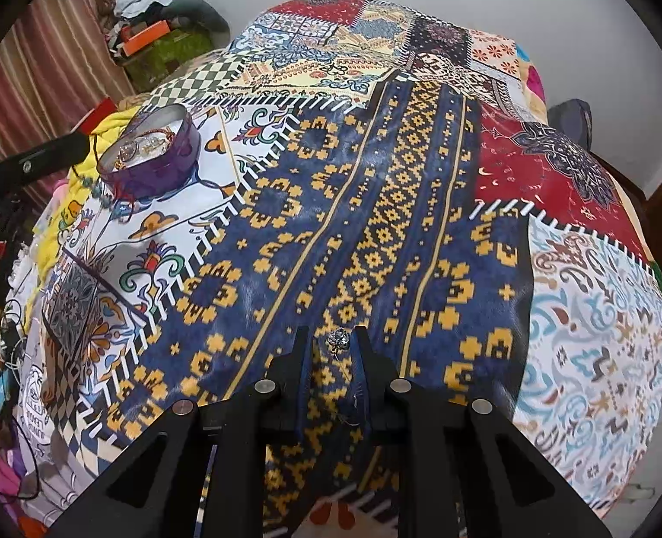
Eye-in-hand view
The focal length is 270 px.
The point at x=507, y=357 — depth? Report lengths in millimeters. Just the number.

82

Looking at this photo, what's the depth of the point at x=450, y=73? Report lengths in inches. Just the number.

14.8

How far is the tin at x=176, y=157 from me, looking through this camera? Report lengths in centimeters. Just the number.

16.4

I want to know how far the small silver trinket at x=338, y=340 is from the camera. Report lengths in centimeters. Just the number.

12.2

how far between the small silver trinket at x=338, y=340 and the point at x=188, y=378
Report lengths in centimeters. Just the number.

7.4

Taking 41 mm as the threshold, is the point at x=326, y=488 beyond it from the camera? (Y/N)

Y

